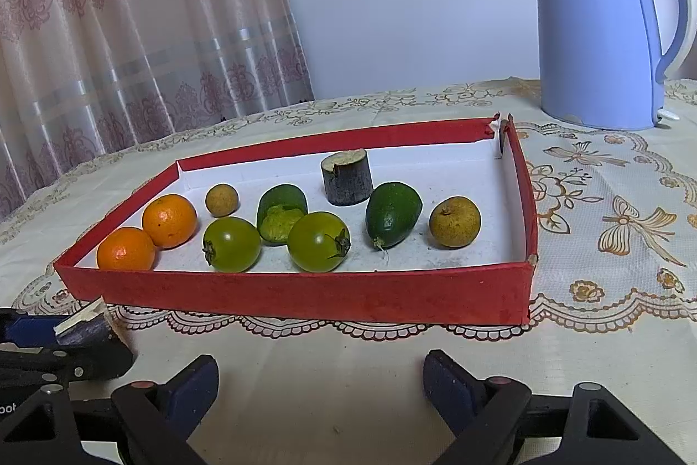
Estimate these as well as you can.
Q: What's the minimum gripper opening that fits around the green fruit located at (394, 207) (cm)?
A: 2.9 centimeters
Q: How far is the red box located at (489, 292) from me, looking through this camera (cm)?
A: 16.0 centimeters
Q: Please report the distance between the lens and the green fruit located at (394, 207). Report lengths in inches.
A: 9.1 inches
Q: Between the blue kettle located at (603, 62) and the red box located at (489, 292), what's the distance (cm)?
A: 32.7 centimeters
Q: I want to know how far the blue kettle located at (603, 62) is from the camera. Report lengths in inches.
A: 11.9 inches
